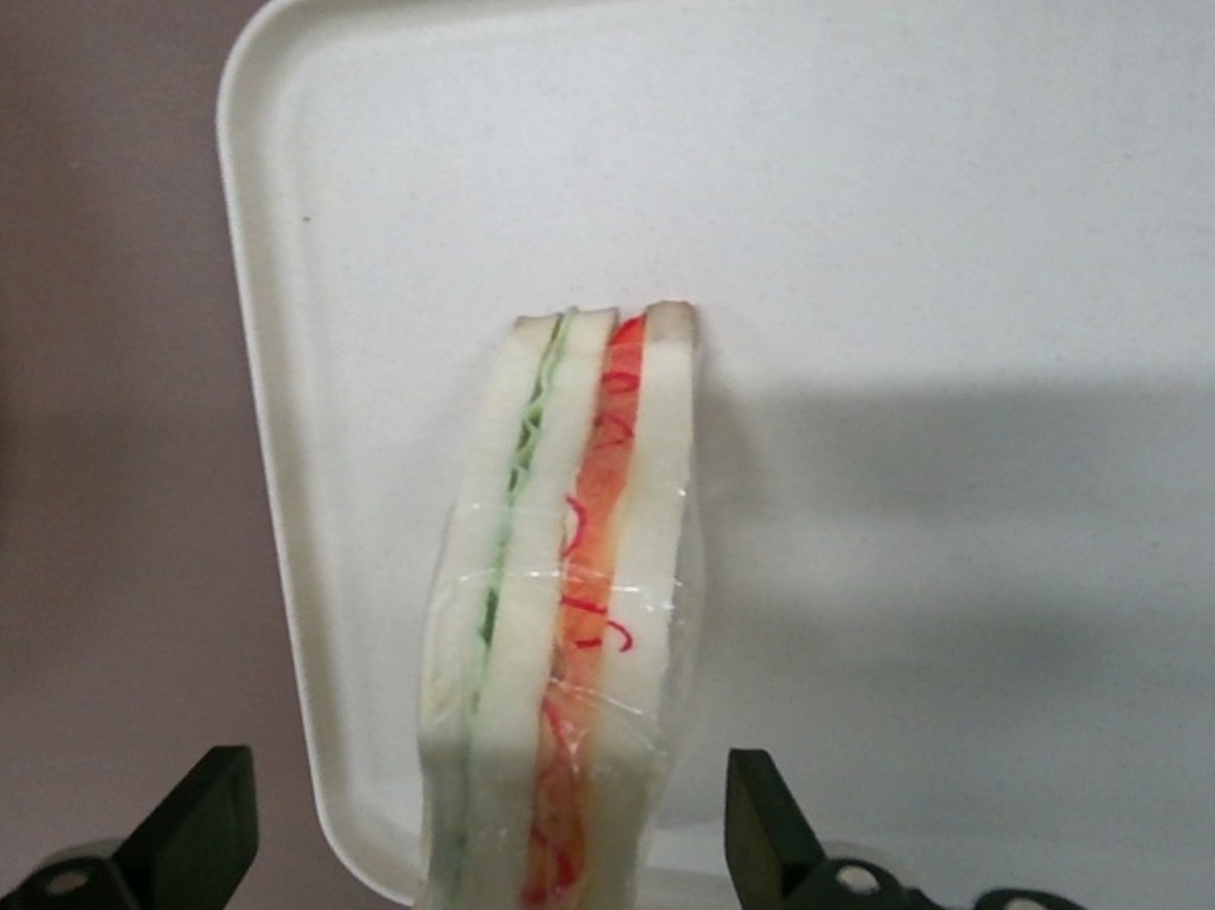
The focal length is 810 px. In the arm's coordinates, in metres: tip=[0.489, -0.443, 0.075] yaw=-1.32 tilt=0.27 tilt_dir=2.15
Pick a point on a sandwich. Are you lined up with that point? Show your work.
Sandwich: at (562, 658)
Where the gripper would land: (497, 759)
Gap right in the picture: about 0.014 m
Gap up in the picture: about 0.024 m
Picture right, in the arm's axes = (cos(yaw), sin(yaw)) = (cos(-1.32), sin(-1.32)) = (0.248, -0.969)
Picture up, in the arm's axes = (-sin(yaw), cos(yaw)) = (0.969, 0.248)
Move = gap right * picture right + gap up * picture up = 0.014 * (0.248, -0.969) + 0.024 * (0.969, 0.248) = (0.027, -0.008) m
Goal = tip + move = (0.489, -0.443) + (0.027, -0.008) = (0.516, -0.451) m
Distance to move = sqrt(0.027^2 + (-0.008)^2) = 0.028 m
Lined up (within 0.02 m)? 0.028 >= 0.02, so no
